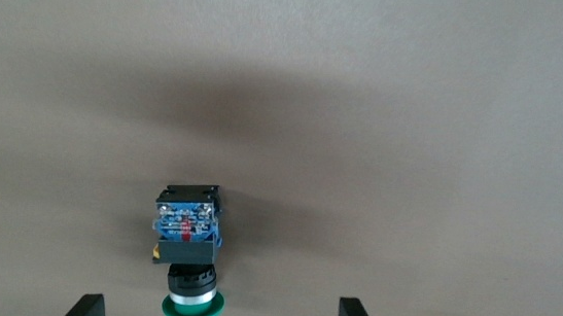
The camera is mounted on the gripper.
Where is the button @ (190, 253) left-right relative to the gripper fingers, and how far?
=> From here, 0.023 m left.
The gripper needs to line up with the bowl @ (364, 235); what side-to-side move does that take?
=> I don't see any bowl in this image.
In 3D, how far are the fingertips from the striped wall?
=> I don't see a striped wall.
